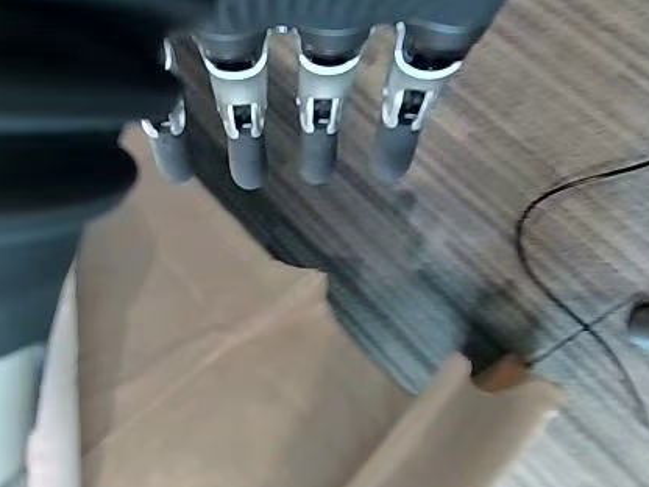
<question>How far apart are the surface at 535,81 and the surface at 175,21 in real space, point to point? In cm, please.</question>
<answer>About 68.5 cm, straight-line.</answer>
<question>Depth reading at the surface at 320,97? In cm, please.</question>
<answer>Its depth is about 14.7 cm.</answer>
<question>Taking the surface at 175,21 as the closer one, how much farther is the surface at 526,172? In cm, please.</question>
<answer>About 63.0 cm.</answer>
